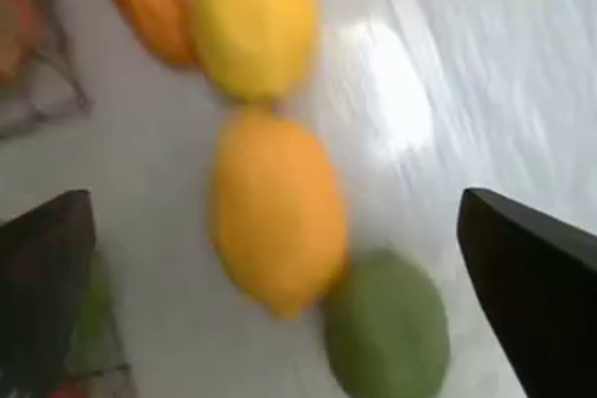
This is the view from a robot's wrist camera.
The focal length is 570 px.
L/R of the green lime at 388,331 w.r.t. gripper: right
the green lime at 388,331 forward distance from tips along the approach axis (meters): 0.071
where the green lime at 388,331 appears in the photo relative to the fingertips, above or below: below
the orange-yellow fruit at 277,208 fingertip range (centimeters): 9.8
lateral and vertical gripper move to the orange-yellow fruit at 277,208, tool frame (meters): right by 0.009; down by 0.047
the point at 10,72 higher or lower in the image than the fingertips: higher
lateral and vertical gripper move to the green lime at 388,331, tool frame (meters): right by 0.050; down by 0.090
